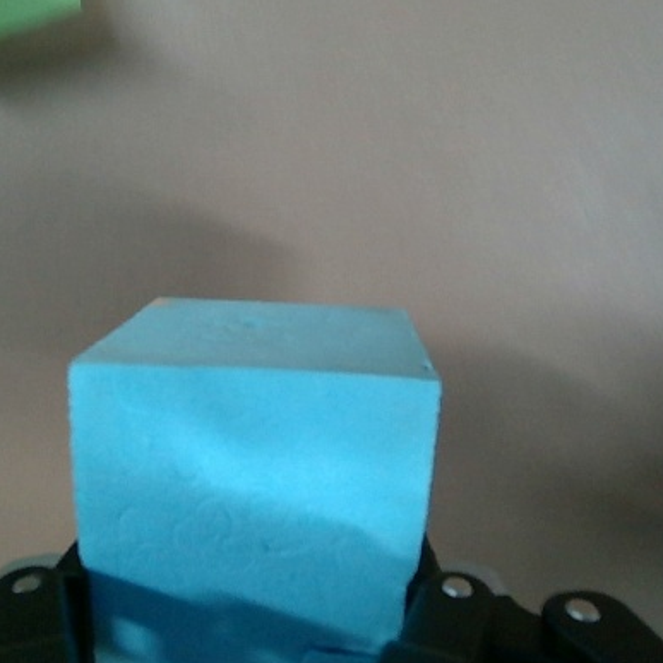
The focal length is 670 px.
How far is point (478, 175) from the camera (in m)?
0.234
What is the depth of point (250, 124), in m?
0.237
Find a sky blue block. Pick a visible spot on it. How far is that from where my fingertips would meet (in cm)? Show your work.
Where the fingertips would meet: at (261, 542), depth ≈ 16.4 cm
Sky blue block: at (254, 437), depth ≈ 10.7 cm
Forward = object depth − fingertip depth = 10.7 − 16.4 = -5.7 cm
Right of the fingertips ≈ 0.2 cm
Down from the fingertips ≈ -3.9 cm
Straight-line distance = √(forward² + right² + down²) = √((-5.7)² + 0.2² + (-3.9)²) = 6.9 cm
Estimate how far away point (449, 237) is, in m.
0.239
